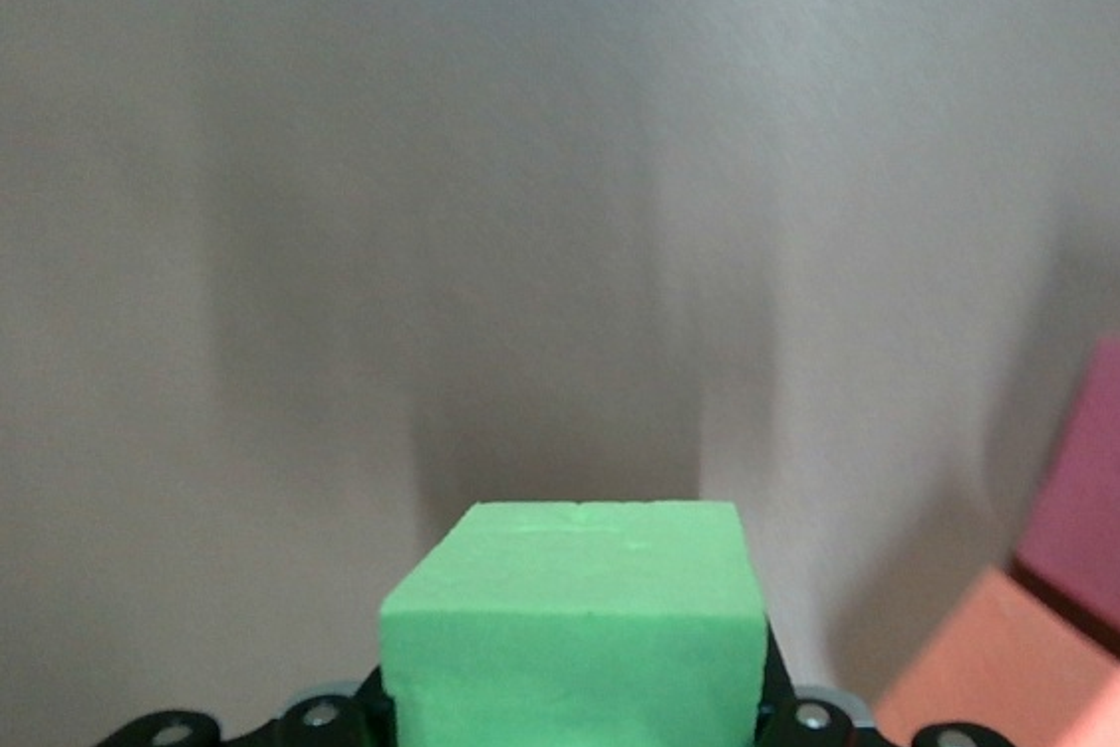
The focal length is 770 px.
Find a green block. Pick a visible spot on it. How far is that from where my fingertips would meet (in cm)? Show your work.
Where the fingertips would meet: pixel (593, 669), depth ≈ 16.4 cm
Green block: pixel (570, 648), depth ≈ 11.4 cm
Ahead = object depth − fingertip depth = 11.4 − 16.4 = -5.0 cm
Right of the fingertips ≈ 0.0 cm
Down from the fingertips ≈ -2.2 cm
Distance = √(ahead² + right² + down²) = √((-5.0)² + 0.0² + (-2.2)²) = 5.5 cm
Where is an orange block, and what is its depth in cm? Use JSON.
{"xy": [1003, 666], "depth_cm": 17.1}
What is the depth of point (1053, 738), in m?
0.144
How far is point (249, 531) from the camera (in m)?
0.205
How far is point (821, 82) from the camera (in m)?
0.192
